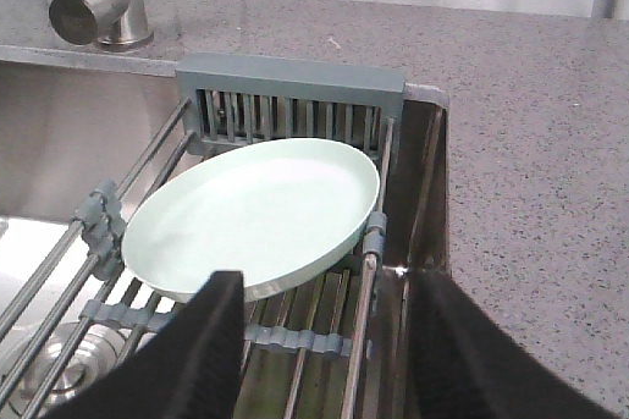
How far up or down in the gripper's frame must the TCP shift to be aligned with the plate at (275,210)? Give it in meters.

down: 0.126 meters

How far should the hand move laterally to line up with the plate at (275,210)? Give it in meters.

left: 0.040 meters

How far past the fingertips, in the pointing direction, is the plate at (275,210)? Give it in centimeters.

30.4 centimeters

